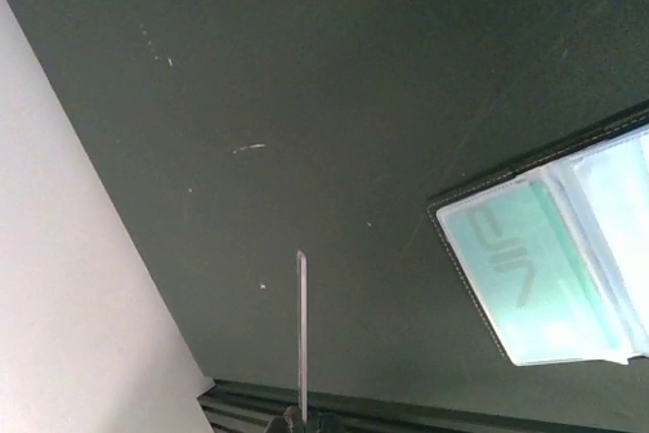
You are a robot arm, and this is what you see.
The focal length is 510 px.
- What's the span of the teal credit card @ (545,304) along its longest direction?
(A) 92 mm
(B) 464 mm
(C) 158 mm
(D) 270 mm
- A
